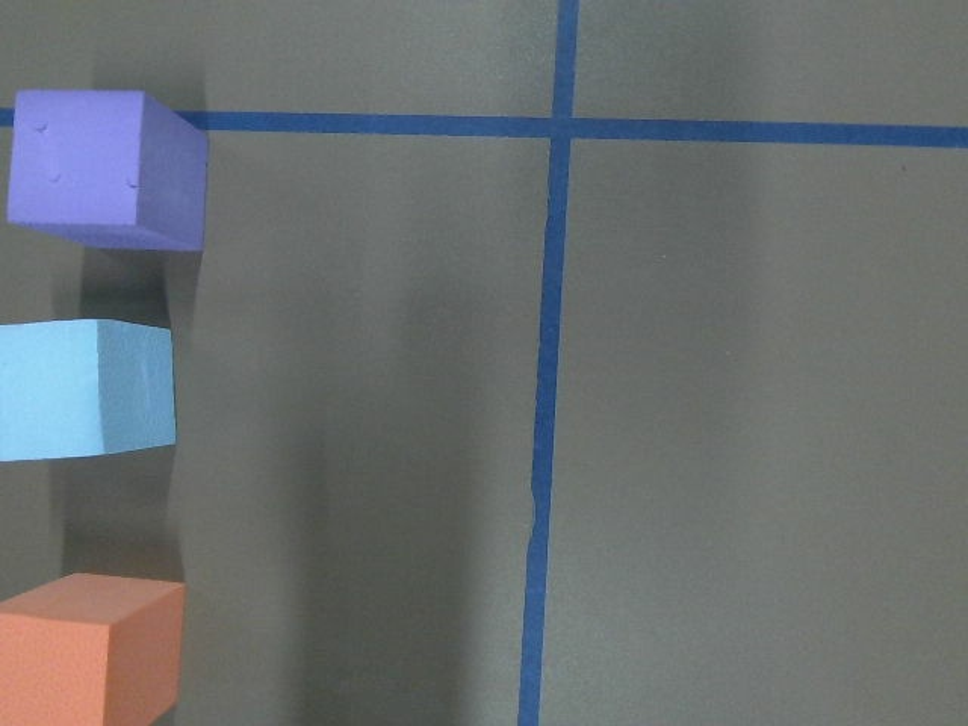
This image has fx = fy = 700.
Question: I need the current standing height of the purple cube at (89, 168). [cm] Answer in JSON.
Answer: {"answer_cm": 5.9}

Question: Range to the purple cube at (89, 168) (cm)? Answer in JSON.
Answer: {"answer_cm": 30.5}

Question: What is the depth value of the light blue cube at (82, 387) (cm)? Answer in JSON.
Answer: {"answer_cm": 29.7}

